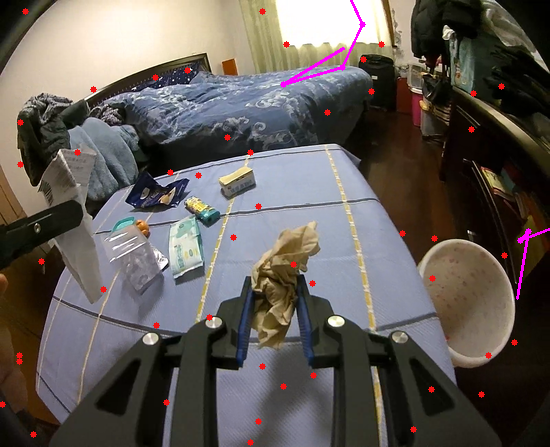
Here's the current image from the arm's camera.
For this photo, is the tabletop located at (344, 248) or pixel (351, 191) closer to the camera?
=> tabletop located at (344, 248)
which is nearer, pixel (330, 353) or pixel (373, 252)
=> pixel (330, 353)
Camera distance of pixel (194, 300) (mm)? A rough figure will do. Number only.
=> 197
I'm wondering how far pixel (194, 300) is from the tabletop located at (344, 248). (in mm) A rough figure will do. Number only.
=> 166
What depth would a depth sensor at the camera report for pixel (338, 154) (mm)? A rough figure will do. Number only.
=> 366
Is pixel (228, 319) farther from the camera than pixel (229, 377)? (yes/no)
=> No.
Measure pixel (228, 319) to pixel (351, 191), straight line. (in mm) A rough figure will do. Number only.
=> 252
